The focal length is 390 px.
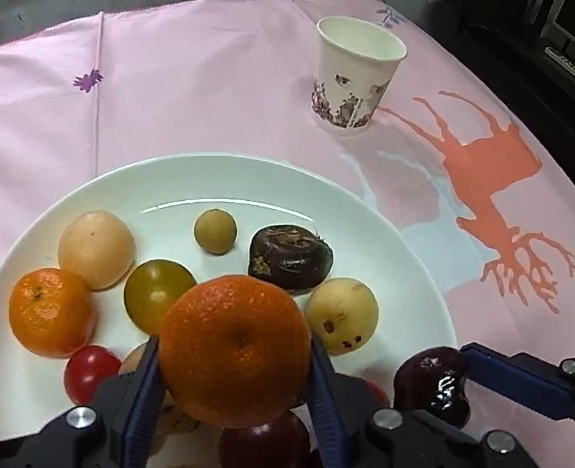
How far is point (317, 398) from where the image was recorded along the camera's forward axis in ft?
0.319

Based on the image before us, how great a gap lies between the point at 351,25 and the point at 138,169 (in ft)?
0.684

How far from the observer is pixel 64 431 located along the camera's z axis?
6.4cm

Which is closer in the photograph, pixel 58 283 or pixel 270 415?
pixel 270 415

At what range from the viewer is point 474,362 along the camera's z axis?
0.140 meters

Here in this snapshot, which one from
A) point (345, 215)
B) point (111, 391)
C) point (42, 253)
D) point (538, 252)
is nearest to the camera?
point (111, 391)

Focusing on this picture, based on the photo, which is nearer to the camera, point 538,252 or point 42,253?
point 42,253

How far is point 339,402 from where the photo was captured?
8.6 centimetres

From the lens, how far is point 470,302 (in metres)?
0.240

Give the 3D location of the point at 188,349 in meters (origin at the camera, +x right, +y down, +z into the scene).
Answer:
(-0.024, 0.029, 0.094)

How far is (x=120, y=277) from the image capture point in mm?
201

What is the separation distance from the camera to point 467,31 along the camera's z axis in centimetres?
95.1

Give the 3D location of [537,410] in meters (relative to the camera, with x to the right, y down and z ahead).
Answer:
(0.101, 0.066, 0.119)

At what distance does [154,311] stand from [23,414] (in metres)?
0.091

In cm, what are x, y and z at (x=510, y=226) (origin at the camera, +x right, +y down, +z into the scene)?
(18.0, -0.7, 27.8)

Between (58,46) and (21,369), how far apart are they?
36.4cm

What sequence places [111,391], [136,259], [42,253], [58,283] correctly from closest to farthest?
[111,391] → [58,283] → [42,253] → [136,259]

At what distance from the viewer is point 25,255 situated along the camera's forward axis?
0.183m

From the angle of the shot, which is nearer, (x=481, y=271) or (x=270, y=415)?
(x=270, y=415)

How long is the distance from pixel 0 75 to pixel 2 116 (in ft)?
0.282

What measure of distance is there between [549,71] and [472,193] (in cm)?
76.7

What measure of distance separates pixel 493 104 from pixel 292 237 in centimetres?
31.3

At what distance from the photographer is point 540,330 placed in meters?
0.232
